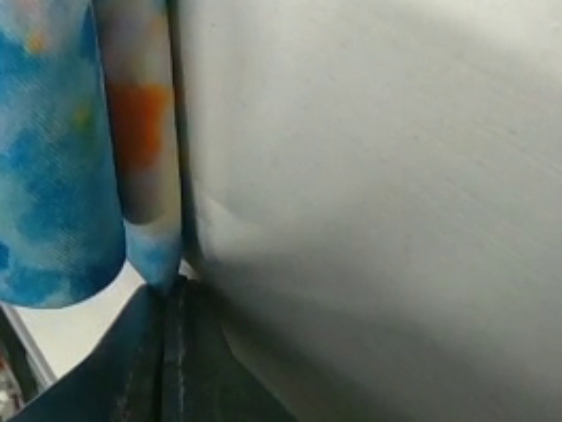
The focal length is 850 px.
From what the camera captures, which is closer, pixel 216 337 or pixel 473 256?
pixel 473 256

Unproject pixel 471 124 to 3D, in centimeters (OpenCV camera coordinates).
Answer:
(1.5, -0.7, 6.9)

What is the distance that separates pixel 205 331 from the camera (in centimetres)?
11.6

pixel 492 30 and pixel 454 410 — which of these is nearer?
pixel 492 30

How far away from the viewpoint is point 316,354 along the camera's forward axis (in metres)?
0.114

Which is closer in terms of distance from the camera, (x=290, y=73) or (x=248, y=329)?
(x=290, y=73)

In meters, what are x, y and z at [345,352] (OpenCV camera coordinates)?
(0.008, 0.017, 0.105)

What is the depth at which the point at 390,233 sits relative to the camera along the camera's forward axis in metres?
0.085

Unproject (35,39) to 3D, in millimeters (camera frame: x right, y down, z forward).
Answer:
(-30, -21, 99)

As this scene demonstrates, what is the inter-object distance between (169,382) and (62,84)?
0.039 m

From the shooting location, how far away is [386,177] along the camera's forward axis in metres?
0.082

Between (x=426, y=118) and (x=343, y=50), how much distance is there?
0.037 feet

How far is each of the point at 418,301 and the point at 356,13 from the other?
0.030m

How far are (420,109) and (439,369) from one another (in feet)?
0.097

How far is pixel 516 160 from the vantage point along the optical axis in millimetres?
66

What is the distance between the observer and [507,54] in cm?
6.2

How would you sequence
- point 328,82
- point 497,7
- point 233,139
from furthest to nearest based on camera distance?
1. point 233,139
2. point 328,82
3. point 497,7

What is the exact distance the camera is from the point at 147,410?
0.299 feet

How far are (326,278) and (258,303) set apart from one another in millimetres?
25

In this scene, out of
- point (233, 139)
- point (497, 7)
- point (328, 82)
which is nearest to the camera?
point (497, 7)

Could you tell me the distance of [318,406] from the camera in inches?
4.76

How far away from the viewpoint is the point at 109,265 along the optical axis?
0.414 ft
